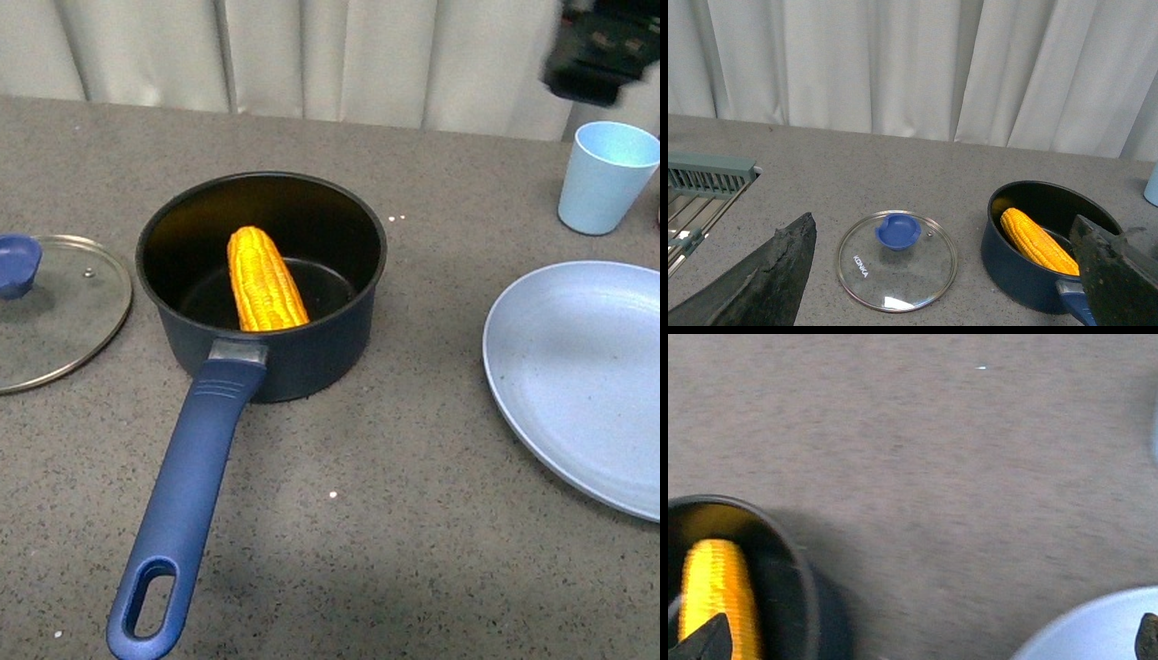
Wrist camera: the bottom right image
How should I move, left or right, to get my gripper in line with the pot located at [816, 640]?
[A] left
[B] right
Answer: A
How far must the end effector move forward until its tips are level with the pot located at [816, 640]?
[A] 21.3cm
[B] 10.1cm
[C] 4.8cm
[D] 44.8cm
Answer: B
